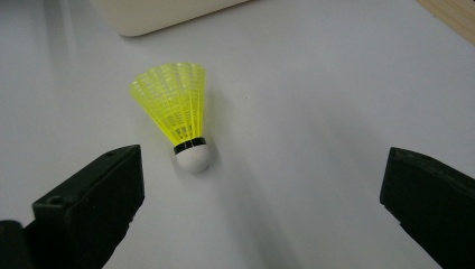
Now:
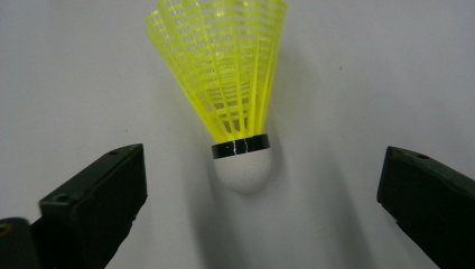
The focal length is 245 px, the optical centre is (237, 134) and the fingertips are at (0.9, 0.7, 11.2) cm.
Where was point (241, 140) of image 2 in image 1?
[188, 141]
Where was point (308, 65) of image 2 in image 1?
[227, 98]
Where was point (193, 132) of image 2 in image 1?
[162, 146]
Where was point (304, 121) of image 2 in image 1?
[228, 130]
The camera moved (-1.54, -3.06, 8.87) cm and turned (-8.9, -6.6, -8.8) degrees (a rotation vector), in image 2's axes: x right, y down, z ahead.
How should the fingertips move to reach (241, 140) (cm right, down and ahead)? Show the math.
Match in image 1: (188, 141)
Lens distortion: small
Without the rotation = (188, 141) rotated by (8.9, 6.6, 8.8) degrees = (219, 98)
Parallax in y = 98 − 140 = -42 px
Pixels from centre = 98 − 134 = -36 px
Depth = (focal length × move down − pixels from centre × move ahead) / parallax = (245 × (-3.06) − (-36) × 8.87) / (-42) = (-749.7 − (-319.32)) / (-42) = -430.38 / (-42) = 10.2 cm
Right of the camera = (x − centre x) × depth / focal length = (241 − 237) × 10.2 / 245 = 0.2 cm
Down from the camera = (y − centre y) × depth / focal length = (140 − 134) × 10.2 / 245 = 0.2 cm
Offset = (right, down, depth) − fingertips = (0.2, 0.2, 10.2) − (0.9, 0.7, 11.2) = (-0.7, -0.5, -1.0) cm
Between the fingers? yes
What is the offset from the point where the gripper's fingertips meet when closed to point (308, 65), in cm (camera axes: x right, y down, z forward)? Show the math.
Match in image 1: (227, 98)
Lens distortion: small
Without the rotation = (227, 98) rotated by (8.9, 6.6, 8.8) degrees = (264, 59)
Parallax in x = 264 − 308 = -44 px
Pixels from centre = 264 − 237 = 27 px
Depth = (focal length × move right − pixels from centre × move ahead) / parallax = (245 × (-1.54) − 27 × 8.87) / (-44) = (-377.3 − 239.49) / (-44) = -616.79 / (-44) = 14.0 cm
Right of the camera = (x − centre x) × depth / focal length = (308 − 237) × 14.0 / 245 = 4.1 cm
Down from the camera = (y − centre y) × depth / focal length = (65 − 134) × 14.0 / 245 = -3.9 cm
Offset = (right, down, depth) − fingertips = (4.1, -3.9, 14.0) − (0.9, 0.7, 11.2) = (3.2, -4.6, 2.8) cm
Between the fingers? no
